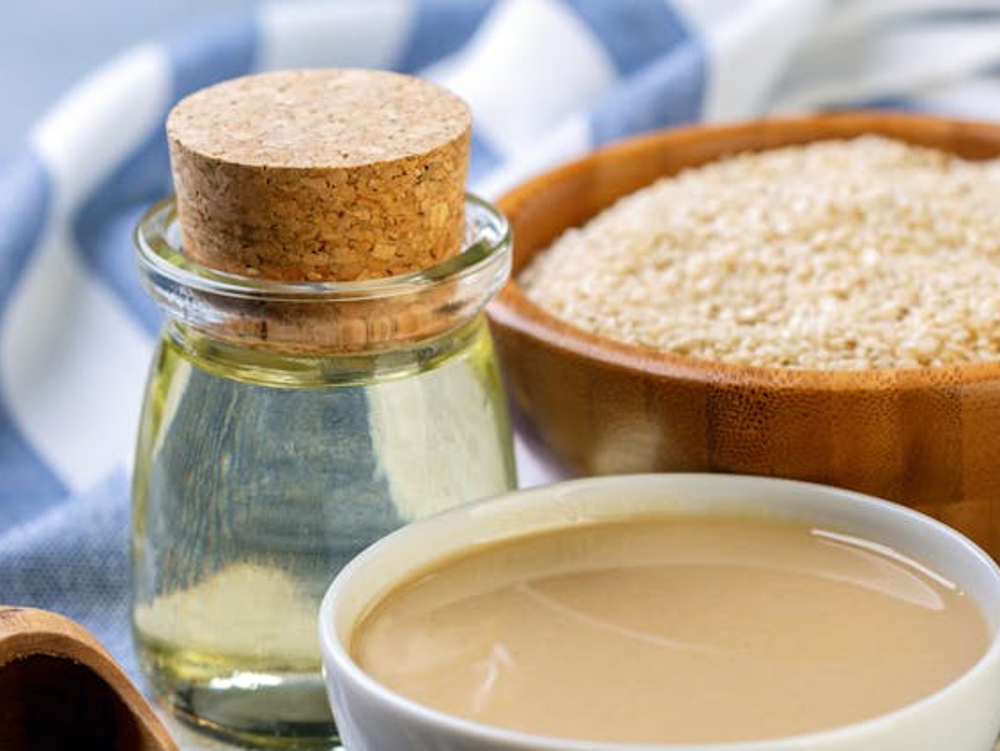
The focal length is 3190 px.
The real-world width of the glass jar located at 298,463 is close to 68 millimeters.
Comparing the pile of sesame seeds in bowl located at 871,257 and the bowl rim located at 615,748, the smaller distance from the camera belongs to the bowl rim.
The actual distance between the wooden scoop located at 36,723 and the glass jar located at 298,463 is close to 66 millimeters.
